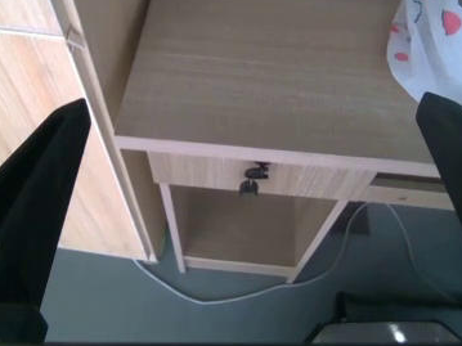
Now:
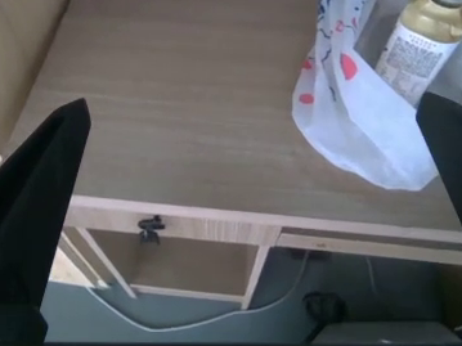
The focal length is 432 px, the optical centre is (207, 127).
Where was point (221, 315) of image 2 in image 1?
[267, 289]
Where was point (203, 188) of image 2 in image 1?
[312, 136]
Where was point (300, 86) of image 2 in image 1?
[392, 47]
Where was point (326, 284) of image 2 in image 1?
[367, 260]
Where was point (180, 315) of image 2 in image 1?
[228, 289]
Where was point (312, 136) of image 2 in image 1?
[411, 88]
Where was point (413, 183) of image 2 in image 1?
out of view
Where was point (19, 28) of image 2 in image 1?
out of view
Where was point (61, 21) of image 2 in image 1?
out of view
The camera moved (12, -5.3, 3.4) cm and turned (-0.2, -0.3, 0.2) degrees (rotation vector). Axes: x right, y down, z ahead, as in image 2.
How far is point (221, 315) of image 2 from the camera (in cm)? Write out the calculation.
Same point in image 1: (267, 289)
Lens distortion: small
With the camera's turn undone = (267, 289) rotated by (0.2, 0.3, -0.2) degrees = (270, 287)
Parallax in x = 270 − 221 = 49 px
Pixels from centre = 270 − 207 = 63 px
Depth = (focal length × move right − pixels from centre × move ahead) / parallax = (432 × 12 − 63 × 3.4) / 49 = (5184 − 214.2) / 49 = 4969.8 / 49 = 101.4 cm
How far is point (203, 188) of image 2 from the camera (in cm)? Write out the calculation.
Same point in image 1: (312, 136)
Lens distortion: small
With the camera's turn undone = (312, 136) rotated by (0.2, 0.3, -0.2) degrees = (314, 134)
Parallax in x = 314 − 203 = 111 px
Pixels from centre = 314 − 207 = 107 px
Depth = (focal length × move right − pixels from centre × move ahead) / parallax = (432 × 12 − 107 × 3.4) / 111 = (5184 − 363.8) / 111 = 4820.2 / 111 = 43.4 cm
